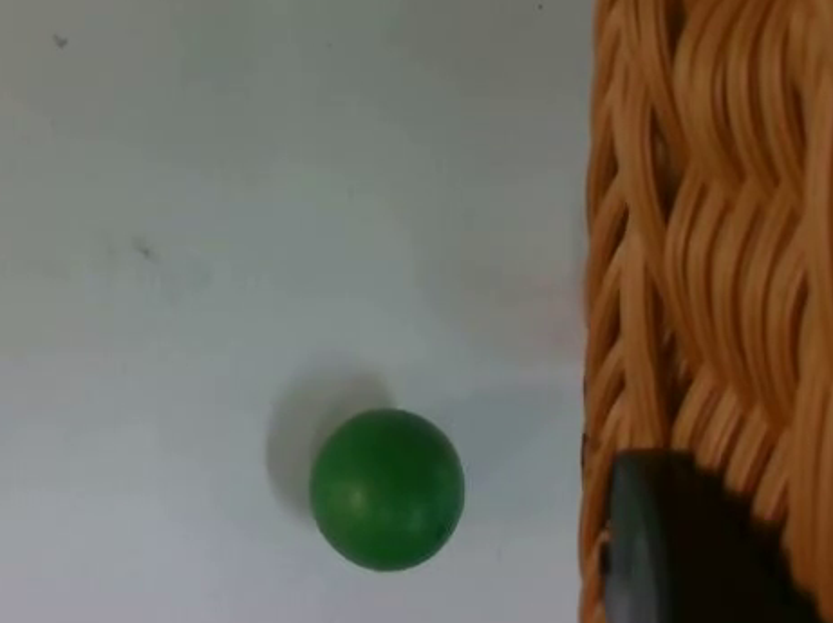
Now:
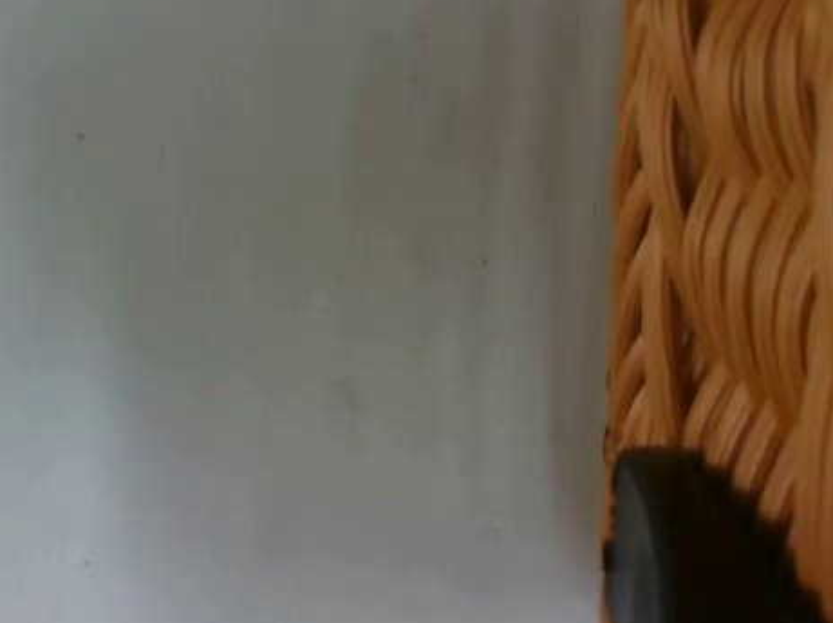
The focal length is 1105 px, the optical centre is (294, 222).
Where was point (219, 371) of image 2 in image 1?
out of view
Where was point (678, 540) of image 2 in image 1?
on the gripper
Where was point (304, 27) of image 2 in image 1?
out of view
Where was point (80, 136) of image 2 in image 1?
out of view
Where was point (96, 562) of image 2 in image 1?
out of view
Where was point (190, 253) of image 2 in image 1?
out of view
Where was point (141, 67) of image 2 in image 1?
out of view
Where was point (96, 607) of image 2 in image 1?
out of view
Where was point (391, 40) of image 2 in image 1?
out of view
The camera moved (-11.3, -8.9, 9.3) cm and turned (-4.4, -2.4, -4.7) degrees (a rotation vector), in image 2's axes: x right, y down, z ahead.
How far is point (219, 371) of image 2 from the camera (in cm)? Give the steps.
Match in image 1: out of view, so can't triangulate
Depth ≈ 15.9 cm
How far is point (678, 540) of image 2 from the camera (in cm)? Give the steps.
Match in image 1: it moves with the camera, so can't triangulate
Depth ≈ 11.8 cm
